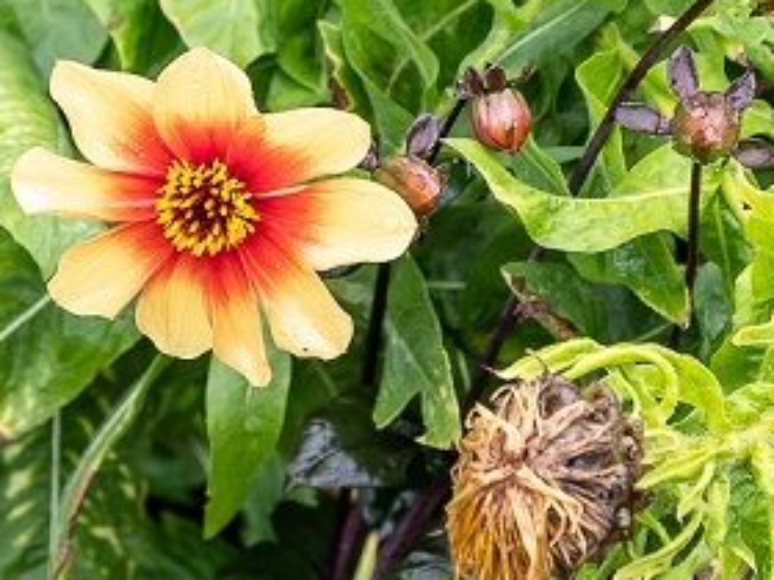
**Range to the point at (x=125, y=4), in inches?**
The point at (x=125, y=4) sits about 23.3 in away.

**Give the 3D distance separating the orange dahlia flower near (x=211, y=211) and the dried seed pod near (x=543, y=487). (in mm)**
That's roughly 94 mm.

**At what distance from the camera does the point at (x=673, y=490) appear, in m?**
It's about 0.491 m away.

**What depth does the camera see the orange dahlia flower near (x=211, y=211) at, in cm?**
It's 51.1 cm away.

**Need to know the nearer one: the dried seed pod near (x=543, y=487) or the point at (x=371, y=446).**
Going with the dried seed pod near (x=543, y=487).

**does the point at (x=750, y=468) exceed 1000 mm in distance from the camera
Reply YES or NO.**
NO

